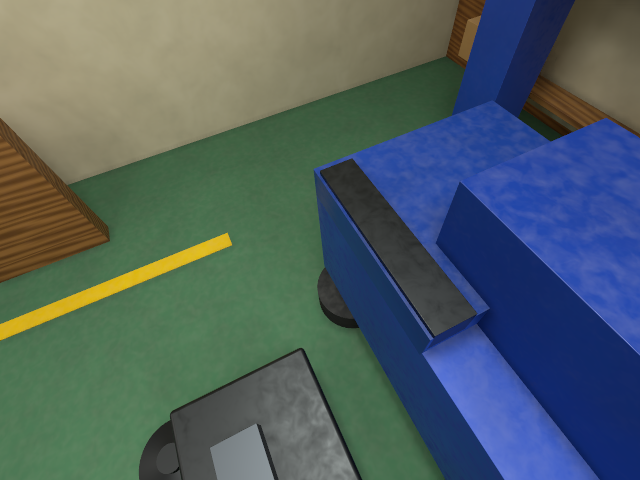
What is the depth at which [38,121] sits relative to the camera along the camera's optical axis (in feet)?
7.80

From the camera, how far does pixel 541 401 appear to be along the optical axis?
34.74 inches

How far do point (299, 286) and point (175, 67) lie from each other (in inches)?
74.86

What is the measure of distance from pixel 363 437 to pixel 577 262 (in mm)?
1361

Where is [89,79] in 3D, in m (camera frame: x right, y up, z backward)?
(-1.613, 1.123, -2.326)

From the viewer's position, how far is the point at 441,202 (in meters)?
1.15

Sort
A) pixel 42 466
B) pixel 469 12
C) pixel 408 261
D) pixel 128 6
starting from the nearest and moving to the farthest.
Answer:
pixel 408 261 → pixel 42 466 → pixel 128 6 → pixel 469 12

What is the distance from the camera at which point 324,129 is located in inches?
117.92

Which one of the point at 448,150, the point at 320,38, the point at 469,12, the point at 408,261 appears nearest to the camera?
the point at 408,261

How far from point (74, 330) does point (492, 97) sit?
2777mm

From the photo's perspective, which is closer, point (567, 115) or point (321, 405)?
point (321, 405)

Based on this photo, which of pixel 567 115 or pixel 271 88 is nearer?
pixel 567 115

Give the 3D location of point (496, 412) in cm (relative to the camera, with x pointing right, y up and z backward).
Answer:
(47.2, -46.2, -89.0)

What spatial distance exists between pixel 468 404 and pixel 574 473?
10.35 inches

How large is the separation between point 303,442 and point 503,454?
70.3 cm

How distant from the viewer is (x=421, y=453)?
1.58 metres

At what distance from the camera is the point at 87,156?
106.50 inches

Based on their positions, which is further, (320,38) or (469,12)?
(469,12)

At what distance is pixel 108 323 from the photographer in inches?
81.32

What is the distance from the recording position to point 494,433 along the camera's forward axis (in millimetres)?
863

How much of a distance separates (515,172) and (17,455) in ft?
8.33

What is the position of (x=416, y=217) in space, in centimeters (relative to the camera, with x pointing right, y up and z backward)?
(32.7, 7.6, -112.5)

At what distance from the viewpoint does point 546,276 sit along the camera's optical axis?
698 mm
